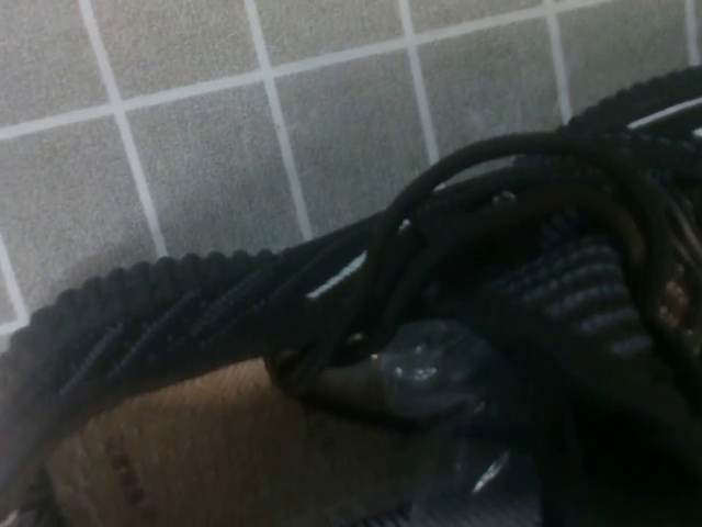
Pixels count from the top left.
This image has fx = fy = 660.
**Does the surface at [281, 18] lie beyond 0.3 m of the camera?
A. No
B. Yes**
A.

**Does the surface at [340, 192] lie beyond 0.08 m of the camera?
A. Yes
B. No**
A.

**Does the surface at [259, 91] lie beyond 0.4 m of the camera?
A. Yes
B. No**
B.

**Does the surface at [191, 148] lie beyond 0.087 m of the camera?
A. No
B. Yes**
B.

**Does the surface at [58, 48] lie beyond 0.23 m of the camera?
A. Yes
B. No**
B.

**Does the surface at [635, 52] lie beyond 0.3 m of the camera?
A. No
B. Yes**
A.

